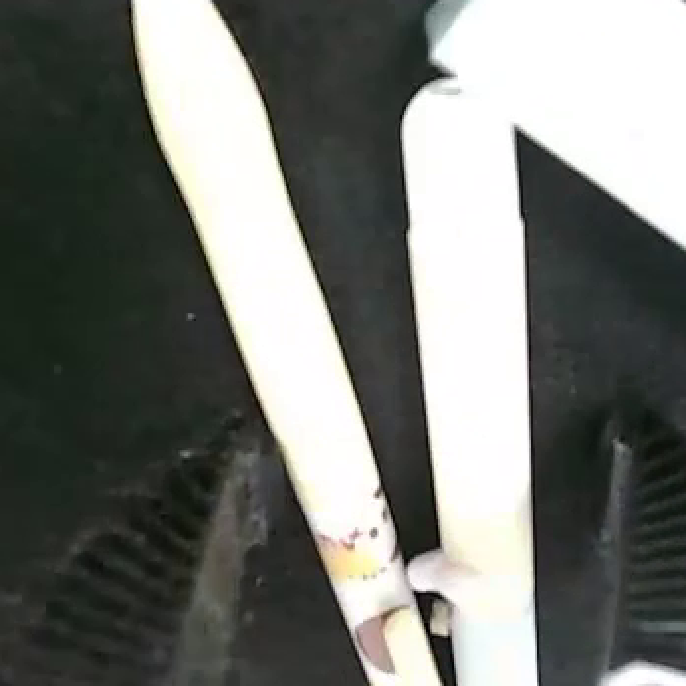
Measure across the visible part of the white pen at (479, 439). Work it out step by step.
Physical size ≈ 1.3 cm
Endpoints: (428, 442), (529, 438)
Size in pixels = √((529 - 428)² + (442 - 438)²) = 101 px
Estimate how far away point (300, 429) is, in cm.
11.3
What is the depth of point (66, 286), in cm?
11.1
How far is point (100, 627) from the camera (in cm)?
8.9
